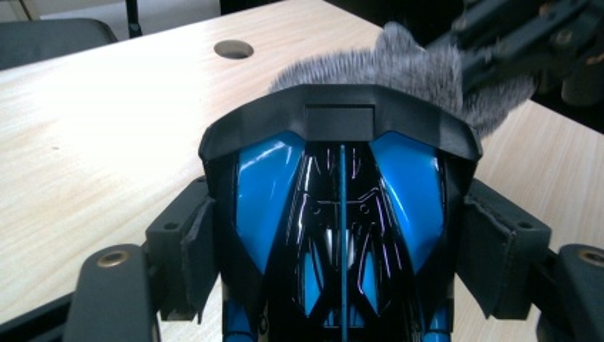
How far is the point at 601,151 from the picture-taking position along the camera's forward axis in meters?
0.373

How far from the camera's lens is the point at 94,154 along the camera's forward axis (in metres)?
0.248

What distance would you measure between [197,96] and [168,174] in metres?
0.108

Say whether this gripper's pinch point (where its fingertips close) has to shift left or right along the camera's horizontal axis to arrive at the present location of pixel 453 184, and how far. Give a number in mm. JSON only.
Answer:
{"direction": "right", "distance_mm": 25}

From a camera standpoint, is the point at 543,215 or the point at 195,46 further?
the point at 195,46

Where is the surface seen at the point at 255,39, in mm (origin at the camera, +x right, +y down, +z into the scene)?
(-63, -179, 419)

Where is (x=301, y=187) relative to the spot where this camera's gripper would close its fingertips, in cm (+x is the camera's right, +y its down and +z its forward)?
(-1.0, -0.4, -4.1)

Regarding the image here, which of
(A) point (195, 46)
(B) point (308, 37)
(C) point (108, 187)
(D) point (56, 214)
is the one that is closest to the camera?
(D) point (56, 214)

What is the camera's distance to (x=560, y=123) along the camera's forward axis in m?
0.400

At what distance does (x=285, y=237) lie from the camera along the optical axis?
72mm

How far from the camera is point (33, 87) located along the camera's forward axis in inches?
11.34

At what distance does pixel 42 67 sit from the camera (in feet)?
1.017

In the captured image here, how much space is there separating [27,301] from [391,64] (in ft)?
0.782

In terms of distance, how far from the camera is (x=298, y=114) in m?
0.077

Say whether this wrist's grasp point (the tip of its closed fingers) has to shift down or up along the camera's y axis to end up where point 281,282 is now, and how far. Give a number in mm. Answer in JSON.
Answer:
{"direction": "down", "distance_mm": 19}

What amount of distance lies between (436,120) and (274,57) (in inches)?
13.90

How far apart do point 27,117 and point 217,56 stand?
197mm

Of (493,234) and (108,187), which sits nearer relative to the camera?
(493,234)

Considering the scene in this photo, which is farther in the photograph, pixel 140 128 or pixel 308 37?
pixel 308 37

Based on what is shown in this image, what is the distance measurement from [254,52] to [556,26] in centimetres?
32.4

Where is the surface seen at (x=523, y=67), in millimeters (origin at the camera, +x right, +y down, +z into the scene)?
(106, -50, 147)

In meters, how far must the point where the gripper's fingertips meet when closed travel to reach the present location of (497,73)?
0.110

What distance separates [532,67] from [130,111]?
1.001 ft

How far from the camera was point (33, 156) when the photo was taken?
0.779 feet

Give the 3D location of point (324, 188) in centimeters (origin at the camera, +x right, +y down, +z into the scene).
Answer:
(0.5, 0.4, 7.2)

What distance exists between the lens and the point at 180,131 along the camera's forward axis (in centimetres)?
28.0

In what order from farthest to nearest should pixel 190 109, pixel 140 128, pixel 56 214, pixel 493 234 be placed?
pixel 190 109 → pixel 140 128 → pixel 56 214 → pixel 493 234
